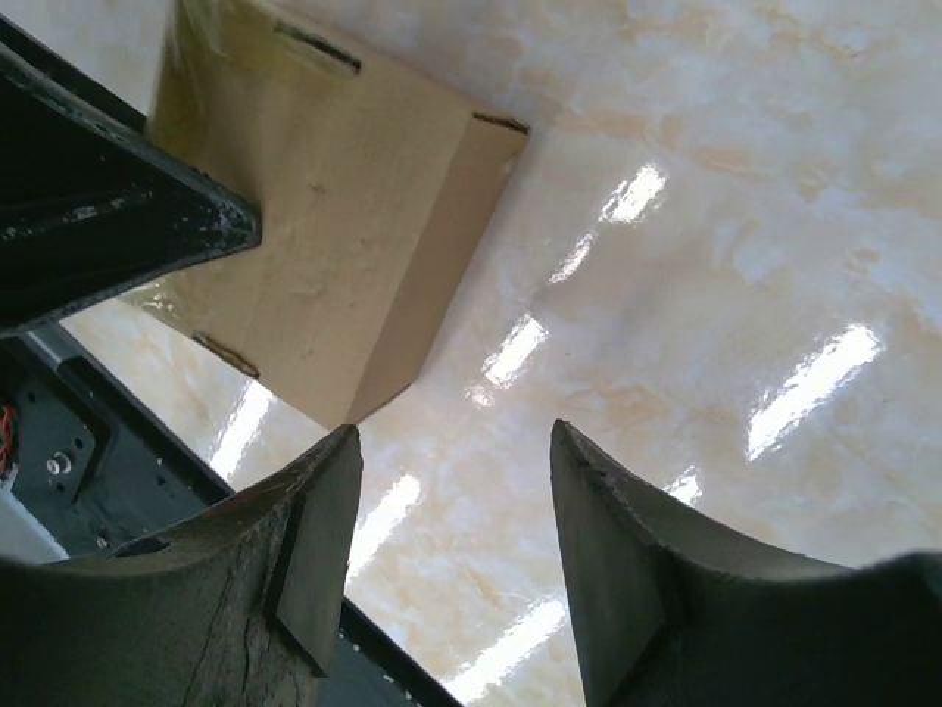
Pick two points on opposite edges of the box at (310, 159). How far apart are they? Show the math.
Real size ≈ 11.1 cm
Opposite edges: (220, 355), (364, 45)
Apparent size = √((364 − 220)² + (355 − 45)²) = 342 px
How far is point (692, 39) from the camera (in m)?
0.18
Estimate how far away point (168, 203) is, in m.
0.16
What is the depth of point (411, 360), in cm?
22.5
